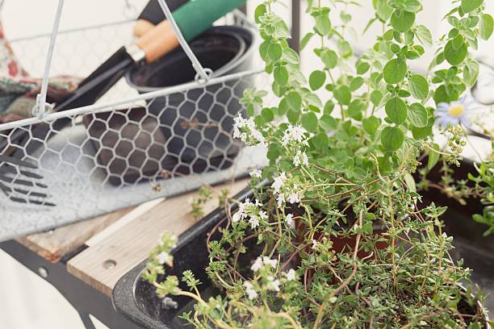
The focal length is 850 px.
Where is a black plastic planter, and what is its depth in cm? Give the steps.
Pixel: (199, 106)
Edge pixels: (183, 172), (214, 27)
Size in pixels = sqrt((214 - 183)^2 + (172 - 27)^2) = 148 px
Real size ≈ 15.6 cm
Distance = focal length * real size / size in pixels = 850 * 15.6 / 148 = 89.6 cm
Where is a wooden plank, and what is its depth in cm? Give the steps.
Pixel: (136, 241)
Edge pixels: (77, 276), (246, 180)
Size in pixels = sqrt((246 - 77)^2 + (276 - 180)^2) = 194 px
Real size ≈ 19.3 cm
Distance = focal length * real size / size in pixels = 850 * 19.3 / 194 = 84.6 cm
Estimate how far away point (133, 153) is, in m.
0.917
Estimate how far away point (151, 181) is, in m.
0.909
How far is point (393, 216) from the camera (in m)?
0.683
